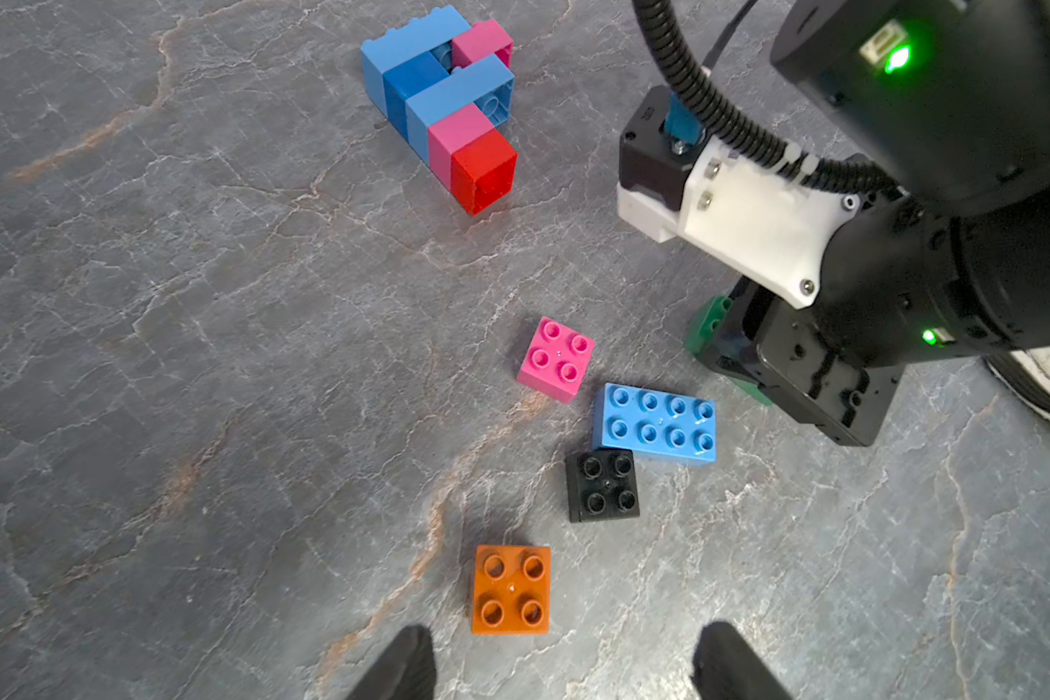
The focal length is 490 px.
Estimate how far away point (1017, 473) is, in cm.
32.8
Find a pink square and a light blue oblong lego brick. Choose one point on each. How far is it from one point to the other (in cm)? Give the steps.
Pink square: pixel (559, 351), depth ≈ 25.6 cm
Light blue oblong lego brick: pixel (401, 45), depth ≈ 27.2 cm
Gap in the image plane ≈ 18.4 cm
Depth gap = 27.2 - 25.6 = 1.6 cm
Straight-line distance = √(gap in the image plane² + depth gap²) = √(18.4² + 1.6²) = 18.5 cm
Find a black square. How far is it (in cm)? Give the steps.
Position in the image: (602, 483)
Edge pixels: (567, 487), (636, 481)
Size in pixels = √((636 - 567)² + (487 - 481)²) = 69 px
Physical size ≈ 3.5 cm
Depth = focal length × physical size / size in pixels = 490 × 3.5 / 69 = 24.9 cm
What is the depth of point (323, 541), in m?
0.225
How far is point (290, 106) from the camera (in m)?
0.282
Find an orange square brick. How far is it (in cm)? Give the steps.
Position in the image: (511, 609)
Edge pixels: (474, 589), (549, 591)
Size in pixels = √((549 - 474)² + (591 - 589)²) = 75 px
Physical size ≈ 3.1 cm
Depth = focal length × physical size / size in pixels = 490 × 3.1 / 75 = 20.3 cm
